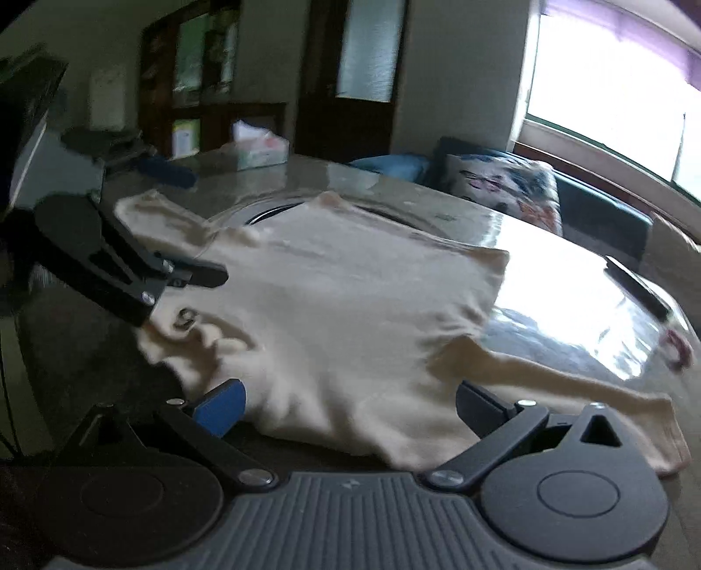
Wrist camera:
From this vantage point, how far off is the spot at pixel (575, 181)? 56.8 in
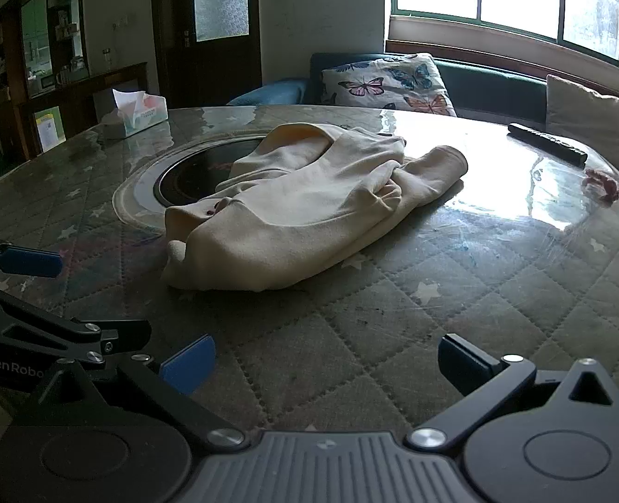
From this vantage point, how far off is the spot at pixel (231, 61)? 84.3 in
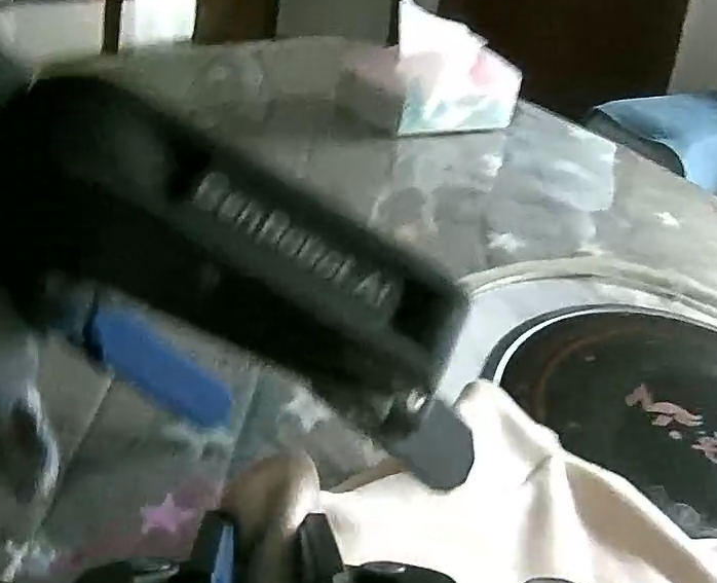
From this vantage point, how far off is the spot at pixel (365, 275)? 5.2 in
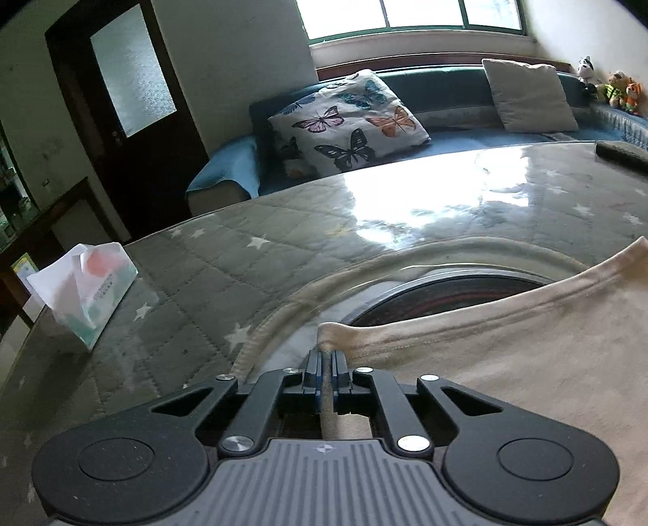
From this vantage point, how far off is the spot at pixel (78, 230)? 68.6 in
